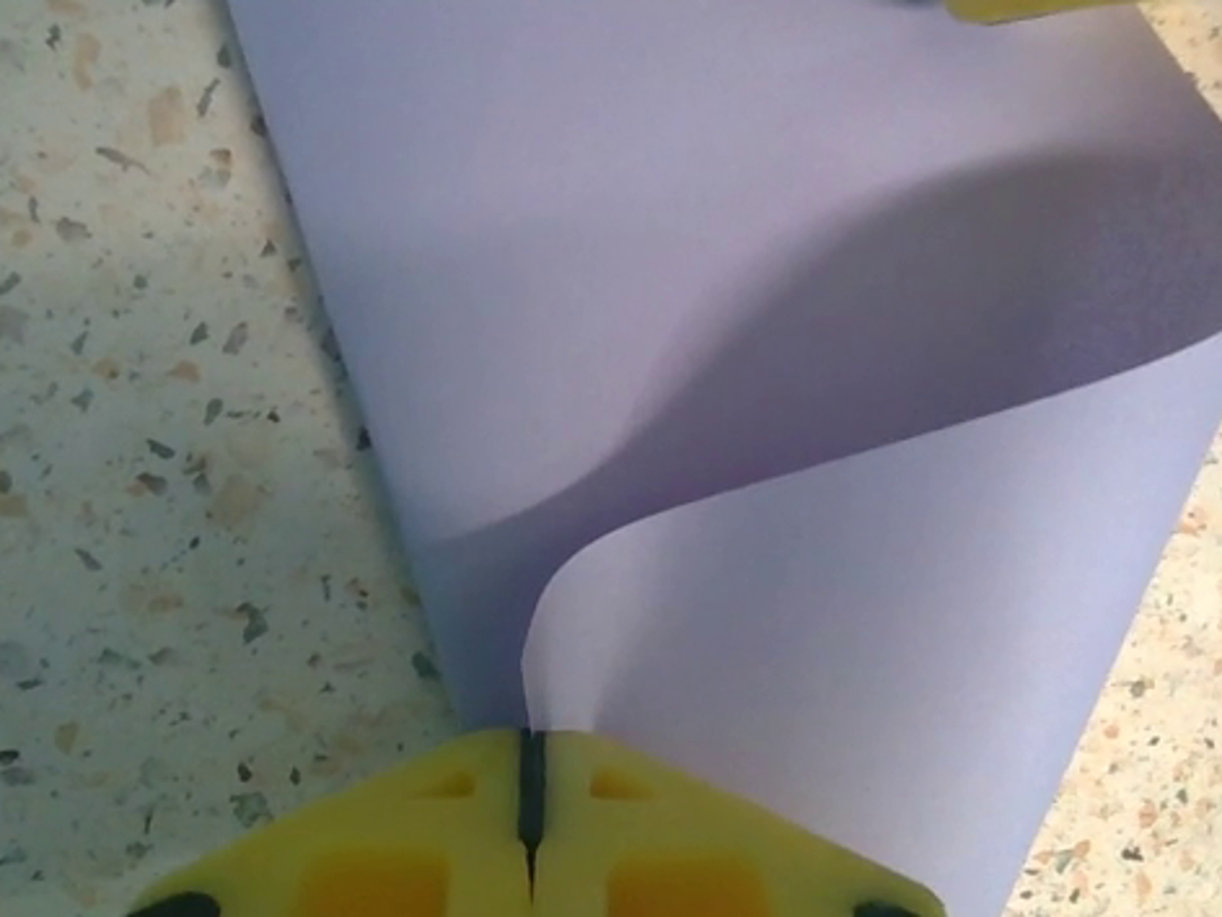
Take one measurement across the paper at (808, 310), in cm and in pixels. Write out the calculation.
Real size ≈ 11.0 cm
Endpoints: (248, 67), (1191, 476)
Size in pixels = √((1191 − 248)² + (476 − 67)²) = 1028 px
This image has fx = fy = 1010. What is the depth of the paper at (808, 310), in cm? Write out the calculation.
Distance = focal length × real size / size in pixels = 1010 × 11.0 / 1028 = 10.8 cm
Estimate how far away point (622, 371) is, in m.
0.100
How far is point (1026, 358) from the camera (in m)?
0.110
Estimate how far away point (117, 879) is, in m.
0.093
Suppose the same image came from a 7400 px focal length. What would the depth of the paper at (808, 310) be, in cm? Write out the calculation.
Distance = focal length × real size / size in pixels = 7400 × 11.0 / 1028 = 79.2 cm
